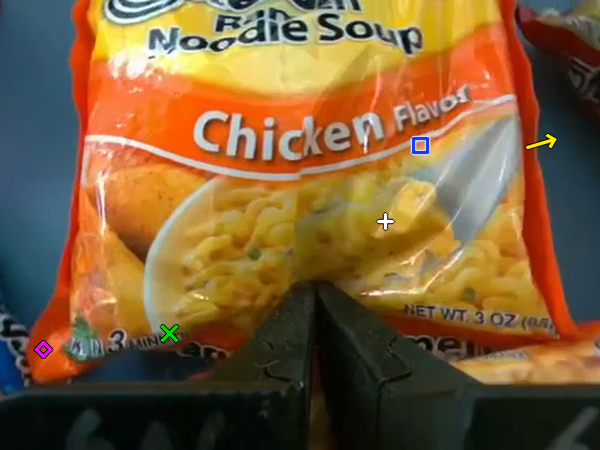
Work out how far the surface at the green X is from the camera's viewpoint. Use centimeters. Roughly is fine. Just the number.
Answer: 9
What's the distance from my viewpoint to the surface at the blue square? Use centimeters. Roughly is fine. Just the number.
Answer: 10
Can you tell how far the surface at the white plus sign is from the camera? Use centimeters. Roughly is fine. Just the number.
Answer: 10
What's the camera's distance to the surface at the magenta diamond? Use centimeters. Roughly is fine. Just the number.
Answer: 10
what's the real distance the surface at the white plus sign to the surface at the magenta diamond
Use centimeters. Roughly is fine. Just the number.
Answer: 9
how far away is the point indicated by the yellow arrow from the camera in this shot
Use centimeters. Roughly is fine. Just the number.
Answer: 14
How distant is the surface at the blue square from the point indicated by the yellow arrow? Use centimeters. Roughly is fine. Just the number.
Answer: 7
